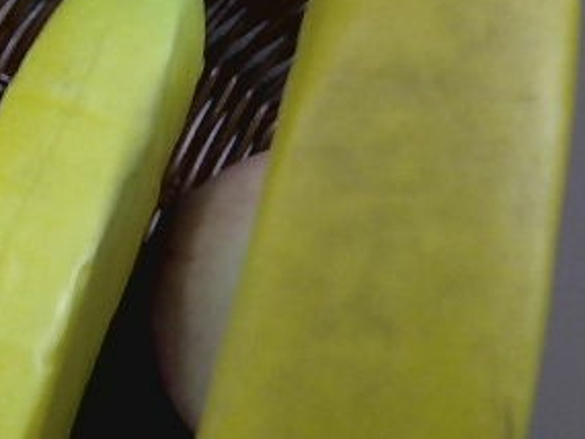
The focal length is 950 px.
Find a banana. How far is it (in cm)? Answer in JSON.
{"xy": [372, 398], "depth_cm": 10.8}
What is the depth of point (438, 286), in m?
0.107
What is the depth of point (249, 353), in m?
0.115
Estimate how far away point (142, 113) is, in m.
0.173
